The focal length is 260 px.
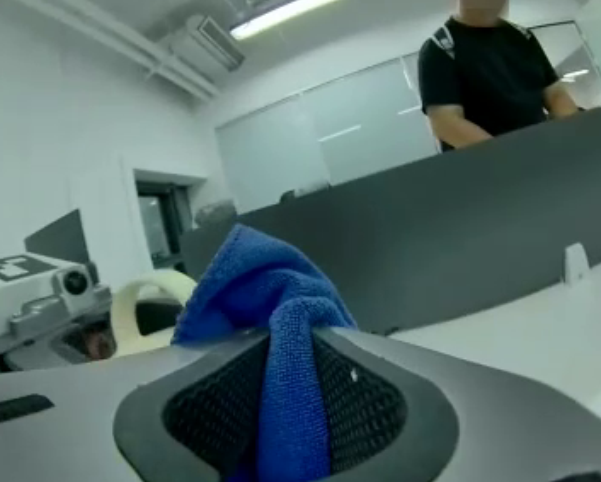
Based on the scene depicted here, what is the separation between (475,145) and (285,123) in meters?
2.591

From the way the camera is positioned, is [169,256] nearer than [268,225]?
No

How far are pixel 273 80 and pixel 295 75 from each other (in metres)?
0.265

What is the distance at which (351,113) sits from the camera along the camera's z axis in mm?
2408

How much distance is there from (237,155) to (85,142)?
163.3 centimetres

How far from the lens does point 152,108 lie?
7.018 feet

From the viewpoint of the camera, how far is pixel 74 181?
1344 mm

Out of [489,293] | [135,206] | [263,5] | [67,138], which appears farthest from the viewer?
[263,5]

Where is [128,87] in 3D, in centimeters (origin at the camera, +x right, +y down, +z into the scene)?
(-162.4, -140.7, 184.9)

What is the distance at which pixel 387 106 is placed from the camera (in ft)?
7.542

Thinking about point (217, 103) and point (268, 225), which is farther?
point (217, 103)

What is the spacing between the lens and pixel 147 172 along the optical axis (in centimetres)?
206.9

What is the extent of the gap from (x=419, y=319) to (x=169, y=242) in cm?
282.0

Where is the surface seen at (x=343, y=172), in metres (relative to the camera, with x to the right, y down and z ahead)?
(0.444, -0.694, 2.554)

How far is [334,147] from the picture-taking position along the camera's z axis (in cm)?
252.5

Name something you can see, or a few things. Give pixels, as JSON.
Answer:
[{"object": "container", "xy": [148, 309]}, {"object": "cloth", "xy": [271, 416]}]

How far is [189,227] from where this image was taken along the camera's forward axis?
9.466ft

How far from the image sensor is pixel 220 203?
155.2 cm
